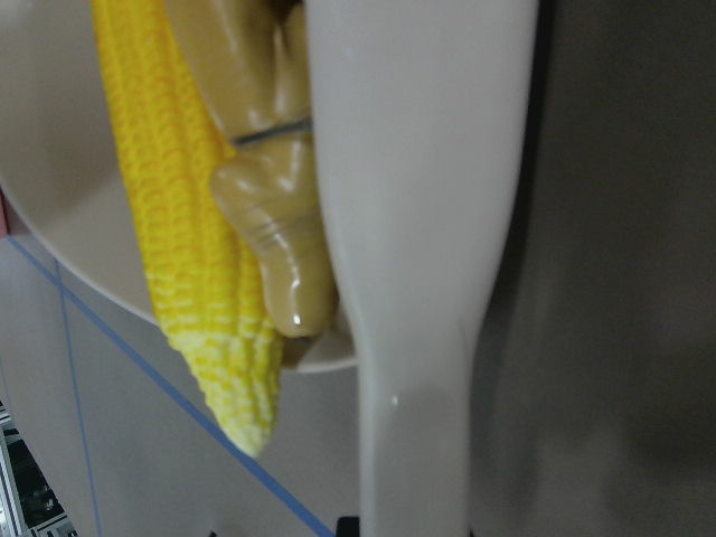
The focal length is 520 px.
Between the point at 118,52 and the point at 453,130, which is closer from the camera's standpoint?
the point at 453,130

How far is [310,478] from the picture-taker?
0.811ft

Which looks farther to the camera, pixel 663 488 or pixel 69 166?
pixel 69 166

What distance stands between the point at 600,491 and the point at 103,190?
0.208 m

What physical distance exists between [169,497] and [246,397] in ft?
1.020

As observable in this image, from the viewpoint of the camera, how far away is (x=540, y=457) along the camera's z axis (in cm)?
15.3

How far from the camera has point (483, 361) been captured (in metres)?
0.160

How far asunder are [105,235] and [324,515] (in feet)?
0.525

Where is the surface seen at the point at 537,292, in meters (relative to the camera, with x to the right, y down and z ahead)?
(0.049, 0.007, 0.142)

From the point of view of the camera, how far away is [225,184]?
0.120 m

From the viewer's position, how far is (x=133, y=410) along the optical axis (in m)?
0.411

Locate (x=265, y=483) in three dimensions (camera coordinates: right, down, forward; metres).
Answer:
(-0.051, 0.117, 0.280)

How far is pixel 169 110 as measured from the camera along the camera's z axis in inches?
5.38

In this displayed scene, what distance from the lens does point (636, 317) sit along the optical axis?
4.93 inches

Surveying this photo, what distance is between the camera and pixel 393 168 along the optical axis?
0.317 ft

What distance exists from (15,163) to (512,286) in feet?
0.622

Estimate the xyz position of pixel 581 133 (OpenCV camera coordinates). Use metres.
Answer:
(0.053, -0.032, 0.125)

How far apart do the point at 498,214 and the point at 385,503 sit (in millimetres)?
66

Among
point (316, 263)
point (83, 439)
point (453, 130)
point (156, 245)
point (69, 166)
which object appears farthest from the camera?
point (83, 439)

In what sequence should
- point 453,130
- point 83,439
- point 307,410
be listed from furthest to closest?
point 83,439 > point 307,410 > point 453,130

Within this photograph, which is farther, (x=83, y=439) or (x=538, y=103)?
(x=83, y=439)

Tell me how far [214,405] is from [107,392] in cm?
35.7

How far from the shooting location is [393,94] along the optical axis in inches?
3.67
